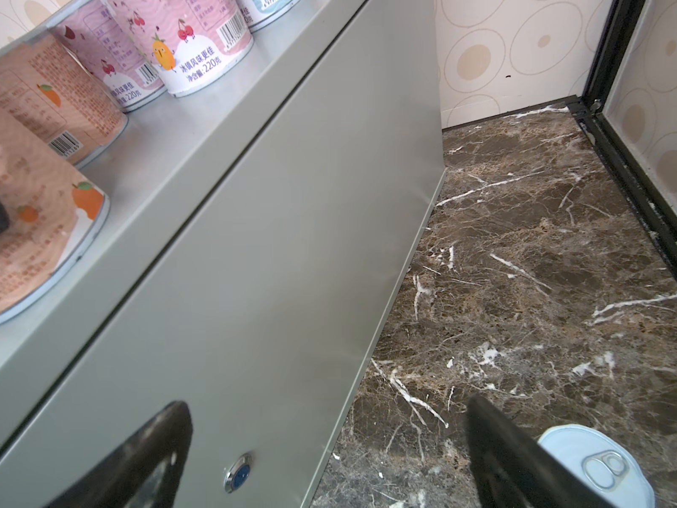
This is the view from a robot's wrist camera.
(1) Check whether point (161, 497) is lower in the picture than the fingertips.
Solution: Yes
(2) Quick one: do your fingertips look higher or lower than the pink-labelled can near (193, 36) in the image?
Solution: Lower
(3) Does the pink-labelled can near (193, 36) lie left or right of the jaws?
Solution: Left
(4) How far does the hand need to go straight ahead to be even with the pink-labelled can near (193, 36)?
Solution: 6.0 inches
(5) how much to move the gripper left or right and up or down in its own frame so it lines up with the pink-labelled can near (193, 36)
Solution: 3.2 inches to the left, then 4.7 inches up
